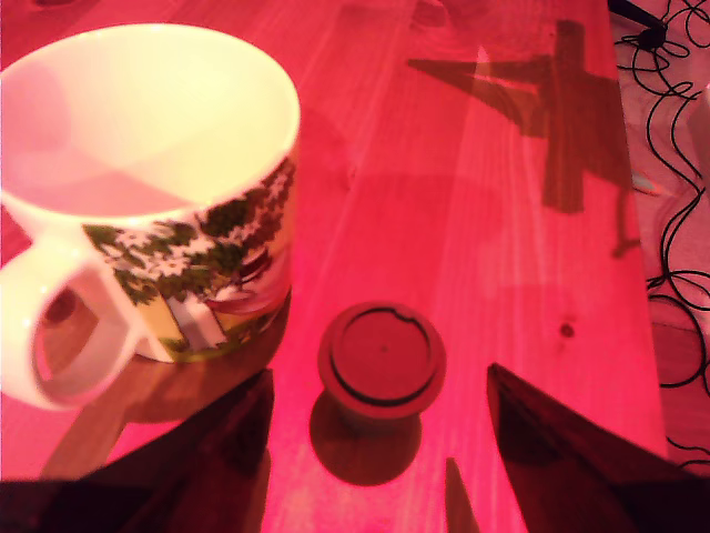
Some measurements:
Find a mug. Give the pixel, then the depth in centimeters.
x=155, y=167, 19 cm
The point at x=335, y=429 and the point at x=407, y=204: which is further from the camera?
the point at x=407, y=204
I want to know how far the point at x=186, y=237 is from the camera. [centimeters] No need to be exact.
about 12 cm
